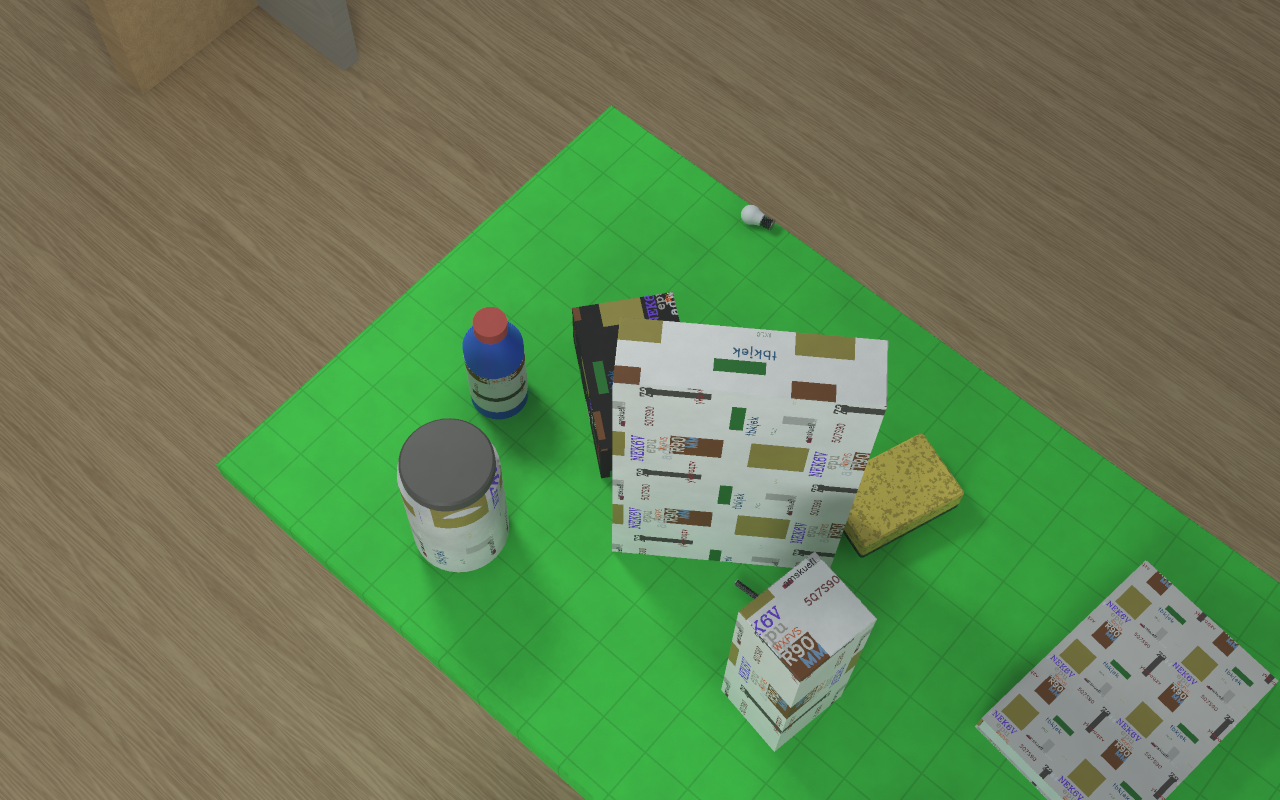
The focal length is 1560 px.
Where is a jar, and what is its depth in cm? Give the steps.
Position in the image: (453, 494)
Opposite edges: (405, 507), (502, 483)
Size in pixels = √((502 - 405)² + (507 - 483)²) = 100 px
Actual size ≈ 8.1 cm
Depth = focal length × actual size / size in pixels = 1560 × 8.1 / 100 = 126.4 cm
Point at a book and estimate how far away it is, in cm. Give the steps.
Position in the image: (1127, 698)
Opposite edges: (1062, 640), (1192, 770)
Size in pixels = √((1192 - 1062)² + (770 - 640)²) = 184 px
Actual size ≈ 14.5 cm
Depth = focal length × actual size / size in pixels = 1560 × 14.5 / 184 = 122.9 cm
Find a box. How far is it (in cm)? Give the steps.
Position in the image: (740, 439)
Opposite edges: (613, 434), (869, 456)
Size in pixels = √((869 - 613)² + (456 - 434)²) = 257 px
Actual size ≈ 19.3 cm
Depth = focal length × actual size / size in pixels = 1560 × 19.3 / 257 = 117.2 cm
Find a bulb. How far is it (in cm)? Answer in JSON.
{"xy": [756, 217], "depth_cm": 153.6}
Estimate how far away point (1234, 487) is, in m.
2.264
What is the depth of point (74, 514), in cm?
221.3
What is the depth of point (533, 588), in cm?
137.4
